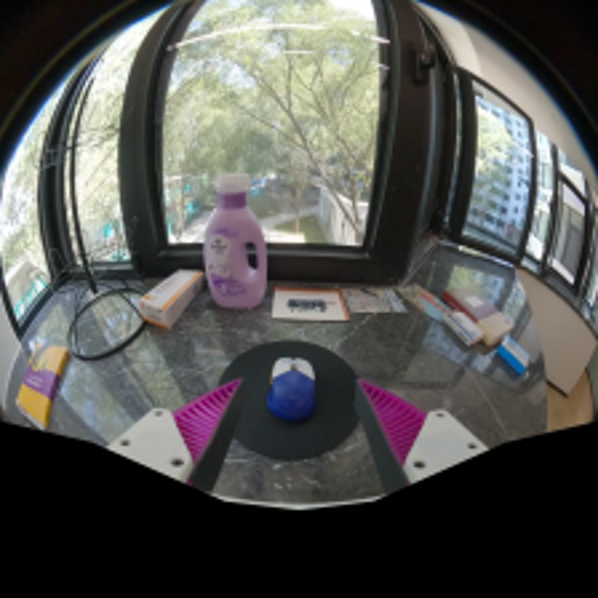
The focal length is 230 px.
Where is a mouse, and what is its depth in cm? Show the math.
Pixel: (292, 396)
Edge pixels: (270, 389), (313, 389)
Apparent span = 313 - 270 = 43 px
True span ≈ 5.6 cm
Depth = focal length * true span / apparent span = 230 * 5.6 / 43 = 30.0 cm
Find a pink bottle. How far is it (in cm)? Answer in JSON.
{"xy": [233, 284], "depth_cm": 45.6}
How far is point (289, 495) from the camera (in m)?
0.197
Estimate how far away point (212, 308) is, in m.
0.489
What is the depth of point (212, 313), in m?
0.473
